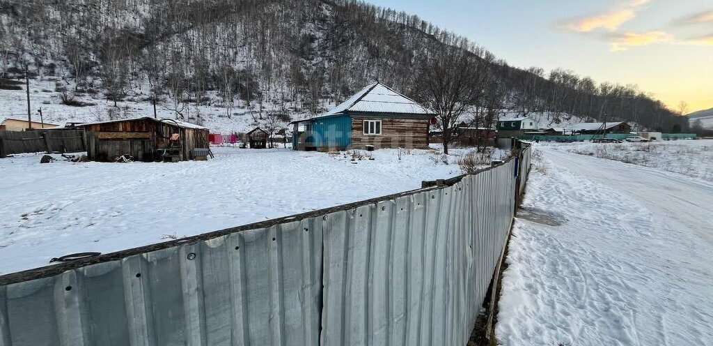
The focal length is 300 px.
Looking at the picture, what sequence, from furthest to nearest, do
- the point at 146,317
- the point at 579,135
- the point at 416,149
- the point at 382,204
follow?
the point at 579,135, the point at 416,149, the point at 382,204, the point at 146,317

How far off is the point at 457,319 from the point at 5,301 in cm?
307

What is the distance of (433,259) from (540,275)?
3.07 meters

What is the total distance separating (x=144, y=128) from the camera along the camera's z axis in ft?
57.7

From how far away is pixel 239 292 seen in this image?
4.18 feet

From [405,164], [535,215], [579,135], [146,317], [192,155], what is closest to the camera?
[146,317]

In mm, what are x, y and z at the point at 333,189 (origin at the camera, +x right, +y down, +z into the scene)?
(-751, 543, 9992)

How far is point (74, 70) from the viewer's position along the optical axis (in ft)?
236

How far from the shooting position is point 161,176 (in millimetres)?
12312

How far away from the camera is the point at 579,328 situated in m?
3.40

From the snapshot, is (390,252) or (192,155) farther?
(192,155)

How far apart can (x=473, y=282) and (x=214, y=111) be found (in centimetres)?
7167

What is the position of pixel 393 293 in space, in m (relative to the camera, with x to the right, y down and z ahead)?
(0.26, 0.85, 2.12)

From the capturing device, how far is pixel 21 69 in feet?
218

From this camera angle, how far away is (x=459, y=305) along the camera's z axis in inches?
117

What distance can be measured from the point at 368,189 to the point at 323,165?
643 centimetres

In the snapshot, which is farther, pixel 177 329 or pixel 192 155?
pixel 192 155

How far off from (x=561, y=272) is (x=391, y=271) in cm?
398

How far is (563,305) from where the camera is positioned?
381cm

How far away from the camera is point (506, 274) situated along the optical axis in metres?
4.58

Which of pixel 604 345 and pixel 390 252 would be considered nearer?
pixel 390 252

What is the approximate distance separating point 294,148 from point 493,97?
2743 centimetres

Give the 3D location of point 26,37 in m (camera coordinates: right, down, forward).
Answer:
(-84.78, -34.83, 77.38)
